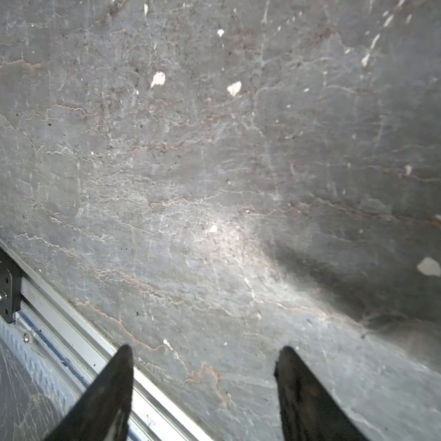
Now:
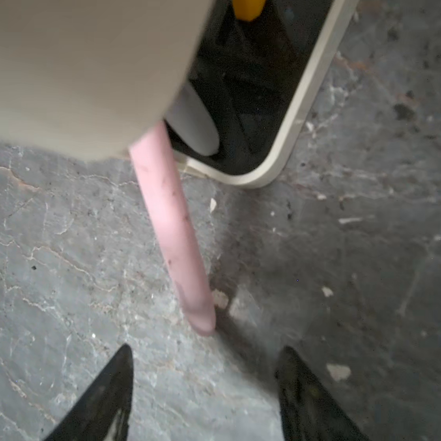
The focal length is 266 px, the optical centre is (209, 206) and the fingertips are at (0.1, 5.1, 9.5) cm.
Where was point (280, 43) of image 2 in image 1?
out of view
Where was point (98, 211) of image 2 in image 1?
[80, 57]
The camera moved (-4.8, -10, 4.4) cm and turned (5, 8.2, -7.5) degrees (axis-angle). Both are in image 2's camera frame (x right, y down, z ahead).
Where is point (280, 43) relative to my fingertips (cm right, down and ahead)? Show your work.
Same point in image 1: out of view, so can't triangulate
Depth ≈ 9.5 cm
Right of the camera ≈ 2.6 cm
Down from the camera ≈ -5.4 cm
From the fingertips = (right, down, depth) - fingertips = (2.6, -5.4, 9.5) - (0.1, 5.1, 9.5) = (2.5, -10.5, 0.0) cm
If I closed now, would that point be between the fingertips? no
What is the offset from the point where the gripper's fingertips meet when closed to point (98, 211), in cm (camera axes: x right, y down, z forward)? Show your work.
Same point in image 1: (80, 57)
Lens distortion: small, but non-square pixels can throw off triangulation
Depth ≈ 14.4 cm
Right of the camera = (x - centre x) · depth / focal length = (98 - 209) · 14.4 / 266 = -6.0 cm
Down from the camera = (y - centre y) · depth / focal length = (211 - 206) · 14.4 / 266 = 0.3 cm
From the fingertips = (right, down, depth) - fingertips = (-6.0, 0.3, 14.4) - (0.1, 5.1, 9.5) = (-6.1, -4.8, 4.9) cm
If I closed now, would that point be between the fingertips? no
